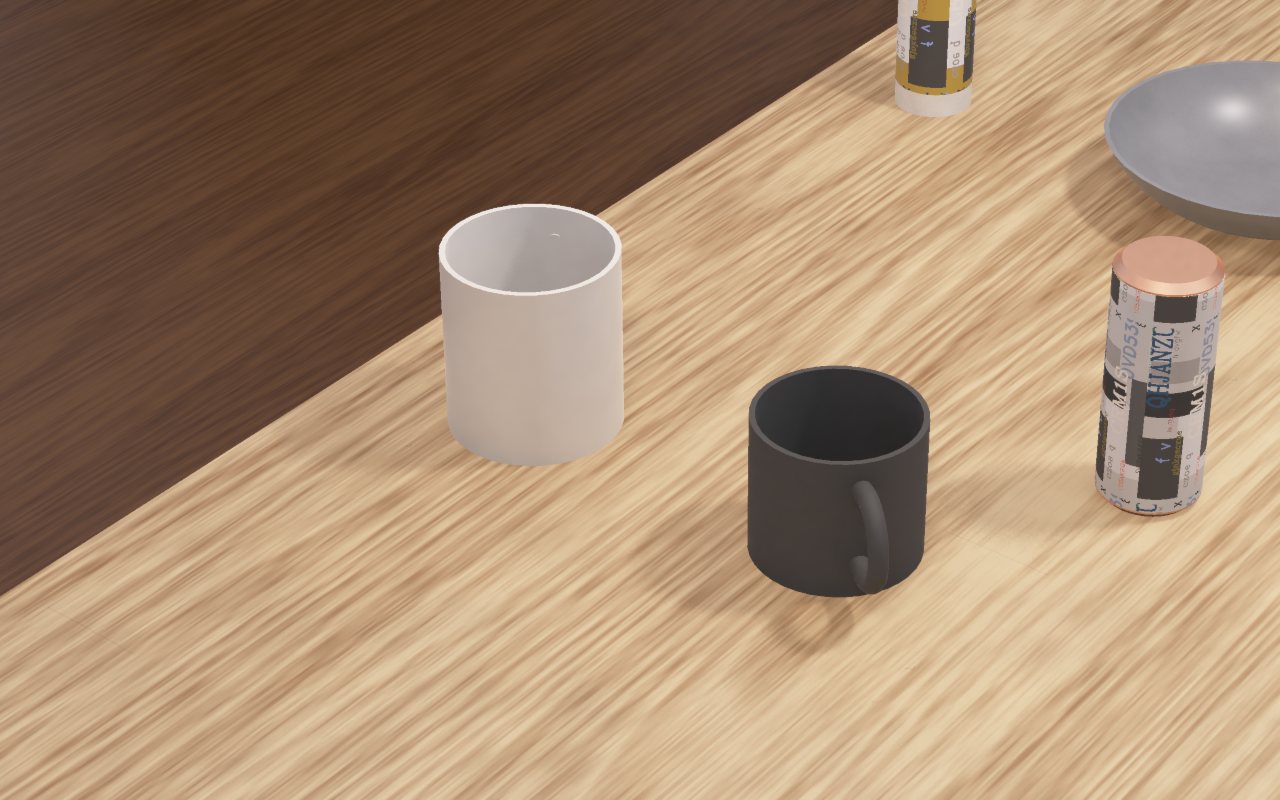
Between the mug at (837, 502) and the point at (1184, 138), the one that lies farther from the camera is the point at (1184, 138).
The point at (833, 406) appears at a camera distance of 1.5 metres.
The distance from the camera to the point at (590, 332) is 1.5 metres.
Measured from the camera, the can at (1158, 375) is 1.5 metres away.
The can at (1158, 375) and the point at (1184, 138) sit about 0.4 metres from each other.
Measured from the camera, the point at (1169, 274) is 1.5 metres away.
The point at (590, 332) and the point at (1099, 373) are 0.3 metres apart.
